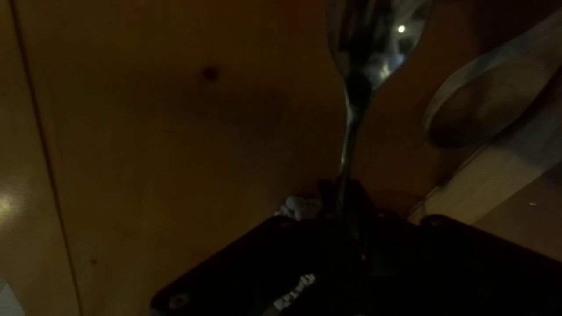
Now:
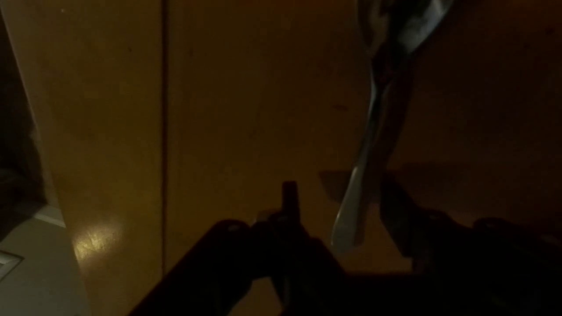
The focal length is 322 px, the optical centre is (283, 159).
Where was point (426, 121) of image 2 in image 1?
[221, 138]
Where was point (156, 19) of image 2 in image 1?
[19, 76]
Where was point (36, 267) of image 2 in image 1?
out of view
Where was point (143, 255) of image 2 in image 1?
[43, 228]
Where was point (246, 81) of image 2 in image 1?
[97, 115]
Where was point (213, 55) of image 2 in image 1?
[69, 99]
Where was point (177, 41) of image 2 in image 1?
[40, 90]
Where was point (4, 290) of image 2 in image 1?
out of view
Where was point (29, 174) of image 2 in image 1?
out of view
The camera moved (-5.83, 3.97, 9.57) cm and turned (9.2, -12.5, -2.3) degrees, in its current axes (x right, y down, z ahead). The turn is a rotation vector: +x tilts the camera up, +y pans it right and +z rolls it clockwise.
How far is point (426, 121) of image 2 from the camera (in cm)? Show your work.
In image 1: (221, 138)
Lens distortion: small
With the camera's turn undone = (221, 138) rotated by (-9.2, 12.5, 2.3) degrees = (292, 189)
Disparity in x = 292 - 426 = -134 px
Pixels from centre = 292 - 283 = 9 px
Depth = (focal length * move right - pixels from centre * move ahead) / disparity = (322 * (-5.83) - 9 * 9.57) / (-134) = (-1877.26 - 86.13) / (-134) = -1963.39 / (-134) = 14.7 cm
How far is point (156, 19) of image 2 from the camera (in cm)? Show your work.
In image 1: (19, 76)
Lens distortion: small
With the camera's turn undone = (19, 76) rotated by (-9.2, 12.5, 2.3) degrees = (127, 129)
Disparity in y = 129 - 19 = 110 px
Pixels from centre = 129 - 159 = -30 px
Depth = (focal length * move down - pixels from centre * move ahead) / disparity = (322 * 3.97 - (-30) * 9.57) / 110 = (1278.34 - (-287.1)) / 110 = 1565.44 / 110 = 14.2 cm
